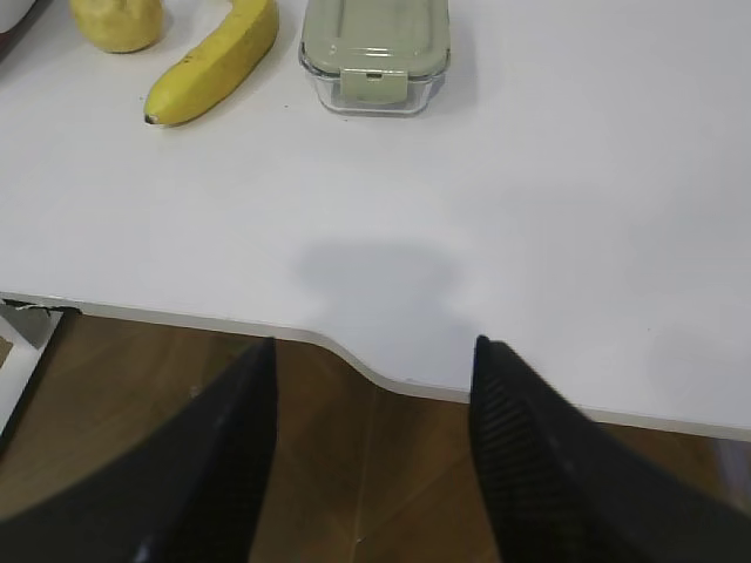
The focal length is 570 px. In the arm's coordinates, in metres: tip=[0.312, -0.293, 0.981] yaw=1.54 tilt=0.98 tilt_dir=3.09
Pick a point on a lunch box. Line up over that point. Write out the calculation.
Lunch box: pixel (376, 53)
Going straight down, the gripper lands at: (354, 518)
Offset right in the picture ≈ 0.012 m
Offset up in the picture ≈ 0.284 m
Picture right, in the arm's axes = (cos(yaw), sin(yaw)) = (cos(1.54), sin(1.54)) = (0.031, 1.000)
Picture up, in the arm's axes = (-sin(yaw), cos(yaw)) = (-1.000, 0.031)
Move = offset right · picture right + offset up · picture up = 0.012 · (0.031, 1.000) + 0.284 · (-1.000, 0.031) = (-0.284, 0.021) m
Target = tip + move = (0.312, -0.293) + (-0.284, 0.021) = (0.028, -0.272) m
Length of the move = √((-0.284)² + 0.021²) = 0.285 m
Lined up before the move (within 0.02 m)? 0.285 ≥ 0.02, so no
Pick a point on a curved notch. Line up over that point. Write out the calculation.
Curved notch: pixel (353, 358)
Going straight down, the gripper lands at: (354, 518)
Offset right in the picture ≈ -0.001 m
Offset up in the picture ≈ 0.086 m
Picture right, in the arm's axes = (cos(yaw), sin(yaw)) = (cos(1.54), sin(1.54)) = (0.031, 1.000)
Picture up, in the arm's axes = (-sin(yaw), cos(yaw)) = (-1.000, 0.031)
Move = offset right · picture right + offset up · picture up = -0.001 · (0.031, 1.000) + 0.086 · (-1.000, 0.031) = (-0.086, 0.002) m
Target = tip + move = (0.312, -0.293) + (-0.086, 0.002) = (0.226, -0.291) m
Length of the move = √((-0.086)² + 0.002²) = 0.086 m
Lined up before the move (within 0.02 m)? 0.086 ≥ 0.02, so no
